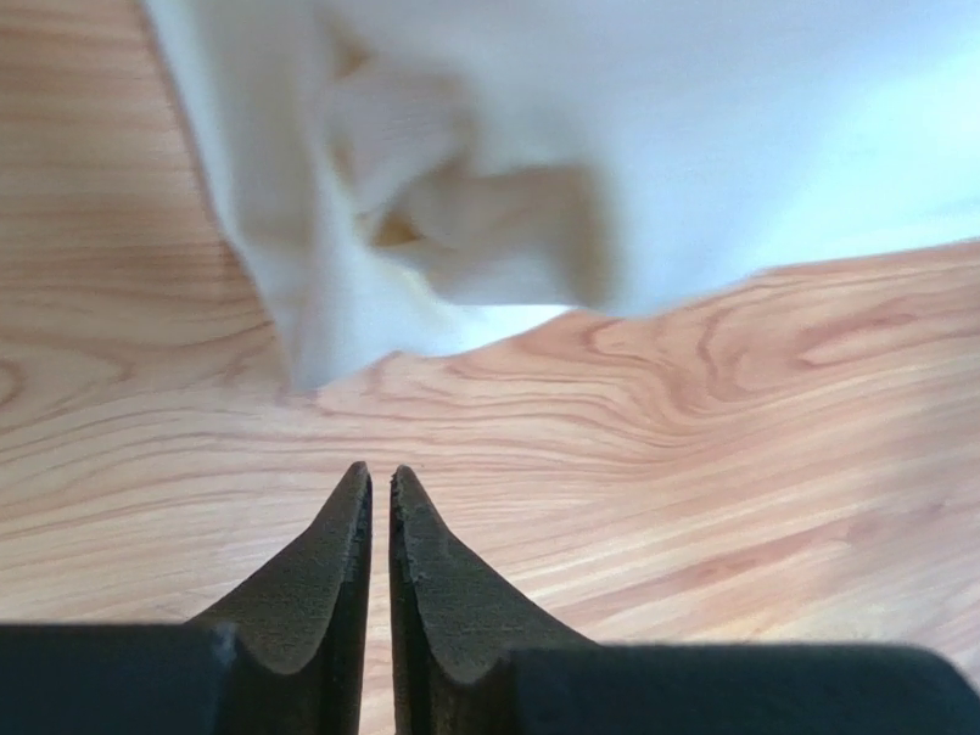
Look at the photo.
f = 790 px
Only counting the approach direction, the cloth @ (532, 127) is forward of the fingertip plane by 2.9cm.
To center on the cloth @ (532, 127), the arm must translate right.
